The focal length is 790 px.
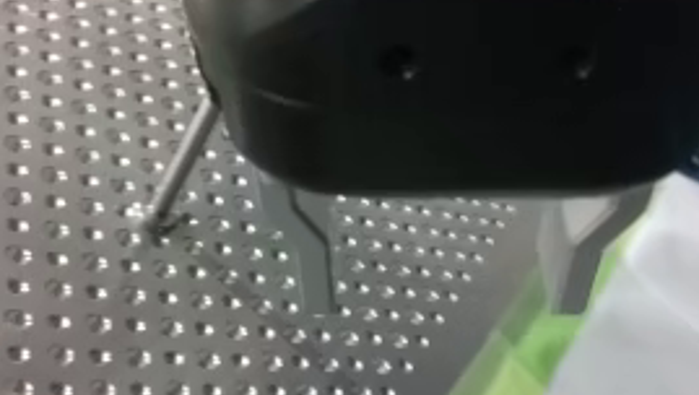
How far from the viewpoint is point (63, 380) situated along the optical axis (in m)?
0.29

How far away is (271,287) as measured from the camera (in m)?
0.36

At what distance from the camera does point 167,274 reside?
1.128 feet

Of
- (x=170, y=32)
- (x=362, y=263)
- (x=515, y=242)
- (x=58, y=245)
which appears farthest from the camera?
(x=515, y=242)

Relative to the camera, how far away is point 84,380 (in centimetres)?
29.3

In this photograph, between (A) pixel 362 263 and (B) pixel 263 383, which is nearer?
(B) pixel 263 383

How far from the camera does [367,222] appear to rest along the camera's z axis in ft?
1.39

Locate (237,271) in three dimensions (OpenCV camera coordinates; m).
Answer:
(-0.051, 0.034, 0.359)

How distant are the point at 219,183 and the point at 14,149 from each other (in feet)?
0.29

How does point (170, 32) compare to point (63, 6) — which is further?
point (170, 32)

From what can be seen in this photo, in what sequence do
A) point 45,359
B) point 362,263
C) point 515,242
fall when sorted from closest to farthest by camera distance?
point 45,359, point 362,263, point 515,242

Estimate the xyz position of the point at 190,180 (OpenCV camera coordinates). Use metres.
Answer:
(-0.075, -0.008, 0.379)

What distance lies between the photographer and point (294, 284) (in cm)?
37.0

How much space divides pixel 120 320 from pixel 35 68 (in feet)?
0.44

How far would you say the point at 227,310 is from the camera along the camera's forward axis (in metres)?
0.34

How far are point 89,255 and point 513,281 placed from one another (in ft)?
0.78

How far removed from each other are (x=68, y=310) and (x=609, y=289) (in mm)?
336

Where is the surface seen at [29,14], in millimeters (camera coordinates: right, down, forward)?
(-153, -87, 395)

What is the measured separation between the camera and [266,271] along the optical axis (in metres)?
0.37

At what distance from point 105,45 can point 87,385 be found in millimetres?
187

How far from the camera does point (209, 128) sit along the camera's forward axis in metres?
0.31

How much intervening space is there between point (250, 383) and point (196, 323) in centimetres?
3.4

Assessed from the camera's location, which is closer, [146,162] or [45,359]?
[45,359]
